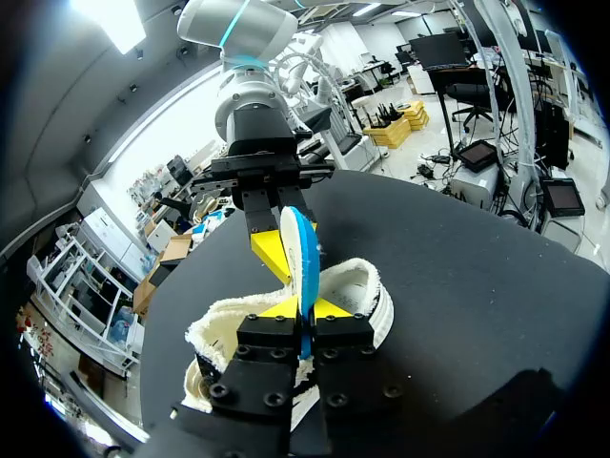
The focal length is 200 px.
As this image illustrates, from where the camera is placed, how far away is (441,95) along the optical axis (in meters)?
0.988

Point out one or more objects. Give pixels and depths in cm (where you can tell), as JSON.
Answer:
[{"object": "shoe", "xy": [367, 291]}, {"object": "insole", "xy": [303, 262], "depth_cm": 9.6}]

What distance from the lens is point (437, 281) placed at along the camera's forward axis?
0.155 metres

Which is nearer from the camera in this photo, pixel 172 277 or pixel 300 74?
pixel 172 277

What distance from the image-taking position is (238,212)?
549 millimetres

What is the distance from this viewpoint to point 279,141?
17.4 cm

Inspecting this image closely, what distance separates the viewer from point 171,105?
3.074 metres

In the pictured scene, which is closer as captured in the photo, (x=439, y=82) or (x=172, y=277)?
(x=172, y=277)

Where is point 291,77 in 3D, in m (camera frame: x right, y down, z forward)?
(-0.103, -0.951, 1.060)

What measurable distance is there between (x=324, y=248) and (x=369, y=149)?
1.679 m

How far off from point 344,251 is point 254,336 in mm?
188

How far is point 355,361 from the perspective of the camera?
6.2 centimetres

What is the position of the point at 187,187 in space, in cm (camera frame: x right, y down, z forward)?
(-247.7, -75.4, 360.4)

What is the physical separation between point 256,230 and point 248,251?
241 millimetres

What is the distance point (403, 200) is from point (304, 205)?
0.520 ft

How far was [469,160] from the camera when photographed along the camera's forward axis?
722 mm

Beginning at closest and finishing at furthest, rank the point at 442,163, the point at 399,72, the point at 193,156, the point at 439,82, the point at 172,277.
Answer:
the point at 172,277 < the point at 439,82 < the point at 442,163 < the point at 193,156 < the point at 399,72

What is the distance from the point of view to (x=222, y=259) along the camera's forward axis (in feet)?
1.310
